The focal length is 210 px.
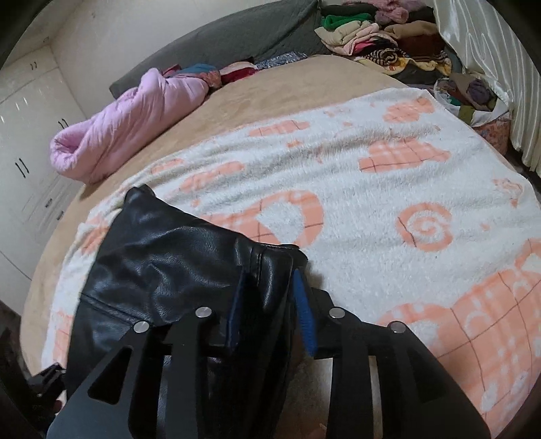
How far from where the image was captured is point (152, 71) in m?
0.775

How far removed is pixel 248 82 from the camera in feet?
3.143

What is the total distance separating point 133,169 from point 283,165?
2.036 ft

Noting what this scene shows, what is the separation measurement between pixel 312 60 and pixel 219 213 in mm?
1355

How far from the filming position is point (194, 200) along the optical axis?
0.321 metres

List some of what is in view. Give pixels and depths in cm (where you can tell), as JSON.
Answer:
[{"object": "pink quilt", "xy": [128, 124], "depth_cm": 67.9}, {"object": "blanket", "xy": [388, 176], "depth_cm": 22.1}, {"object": "tan bed", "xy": [287, 91], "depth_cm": 60.7}, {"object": "shiny white curtain", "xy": [490, 50]}]

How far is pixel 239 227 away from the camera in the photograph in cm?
25.2

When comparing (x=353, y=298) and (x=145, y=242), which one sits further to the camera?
(x=353, y=298)

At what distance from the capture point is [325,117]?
1.254ft

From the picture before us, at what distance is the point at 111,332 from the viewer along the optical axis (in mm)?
97

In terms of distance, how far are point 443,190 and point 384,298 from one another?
0.153 m

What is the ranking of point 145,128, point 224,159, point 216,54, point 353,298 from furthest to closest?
point 216,54
point 145,128
point 224,159
point 353,298

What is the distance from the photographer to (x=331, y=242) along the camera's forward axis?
7.72 inches

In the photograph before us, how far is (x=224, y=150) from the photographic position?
1.302ft

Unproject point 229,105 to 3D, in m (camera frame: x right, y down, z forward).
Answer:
(-0.157, -0.459, 0.714)

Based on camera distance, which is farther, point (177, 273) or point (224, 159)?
point (224, 159)

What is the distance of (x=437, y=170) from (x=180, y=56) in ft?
6.594

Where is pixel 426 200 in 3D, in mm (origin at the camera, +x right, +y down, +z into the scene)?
(175, -24, 181)
